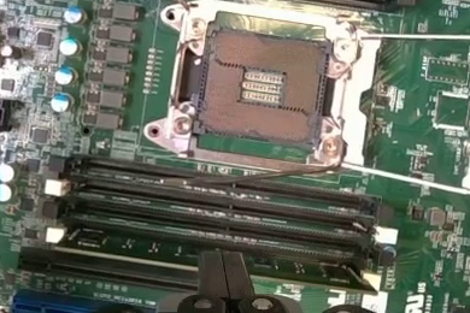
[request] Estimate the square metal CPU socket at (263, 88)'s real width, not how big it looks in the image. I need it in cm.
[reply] 5.9 cm
